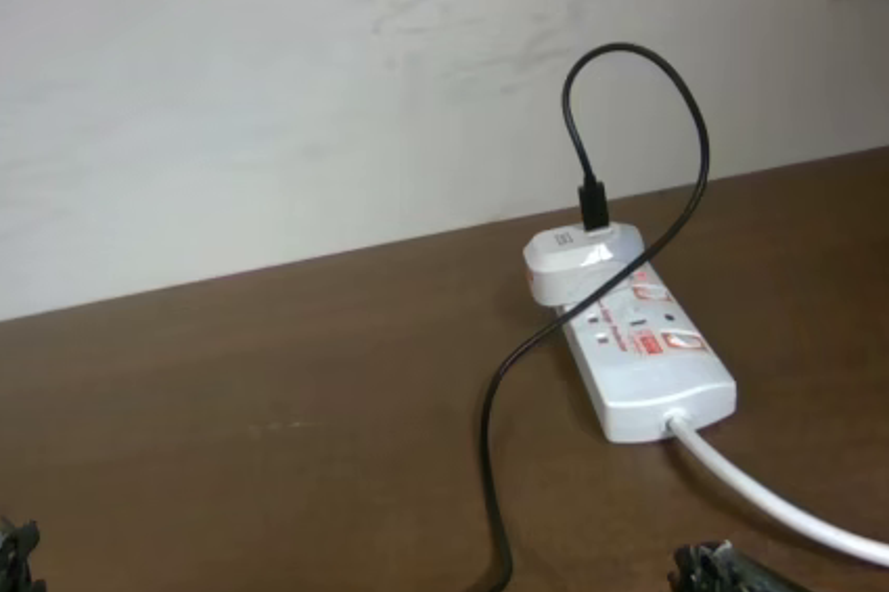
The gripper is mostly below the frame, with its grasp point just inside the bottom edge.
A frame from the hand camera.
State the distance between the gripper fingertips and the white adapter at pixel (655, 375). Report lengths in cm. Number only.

28.9

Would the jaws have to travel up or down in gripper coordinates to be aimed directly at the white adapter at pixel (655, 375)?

down

